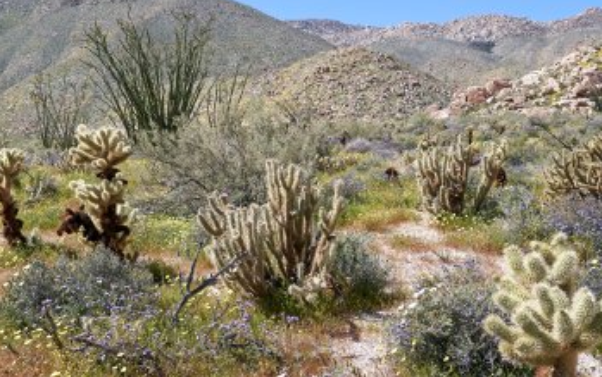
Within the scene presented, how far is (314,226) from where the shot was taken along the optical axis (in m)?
7.52

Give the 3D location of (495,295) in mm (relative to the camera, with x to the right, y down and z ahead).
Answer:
(1078, 598, 4032)

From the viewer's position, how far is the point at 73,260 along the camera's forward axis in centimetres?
840

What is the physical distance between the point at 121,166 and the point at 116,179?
30.4 ft

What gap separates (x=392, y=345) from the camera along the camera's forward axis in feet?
19.1

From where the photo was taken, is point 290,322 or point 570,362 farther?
point 290,322

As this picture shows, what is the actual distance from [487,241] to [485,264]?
0.88 metres

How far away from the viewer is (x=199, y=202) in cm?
1226

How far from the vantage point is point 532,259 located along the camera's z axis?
4.28m

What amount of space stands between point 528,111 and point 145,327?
31.6 metres

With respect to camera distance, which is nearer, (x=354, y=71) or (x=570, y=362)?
(x=570, y=362)

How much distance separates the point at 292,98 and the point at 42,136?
86.0ft

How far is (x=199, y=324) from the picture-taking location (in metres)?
6.32

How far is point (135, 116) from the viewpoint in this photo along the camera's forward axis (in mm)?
20458

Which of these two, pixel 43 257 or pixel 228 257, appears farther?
pixel 43 257

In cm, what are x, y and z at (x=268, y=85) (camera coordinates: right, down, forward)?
(-281, -862, 6014)

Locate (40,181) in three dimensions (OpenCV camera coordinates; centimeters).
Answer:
(-548, -15, 1464)

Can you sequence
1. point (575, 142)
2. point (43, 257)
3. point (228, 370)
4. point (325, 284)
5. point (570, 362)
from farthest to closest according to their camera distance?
point (575, 142) → point (43, 257) → point (325, 284) → point (228, 370) → point (570, 362)

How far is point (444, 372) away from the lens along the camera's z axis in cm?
525

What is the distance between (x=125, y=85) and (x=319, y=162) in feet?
21.5

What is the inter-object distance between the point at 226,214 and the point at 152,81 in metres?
13.2

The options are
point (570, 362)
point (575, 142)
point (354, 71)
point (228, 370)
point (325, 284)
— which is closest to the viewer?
point (570, 362)

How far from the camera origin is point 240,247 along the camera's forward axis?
7.17 m
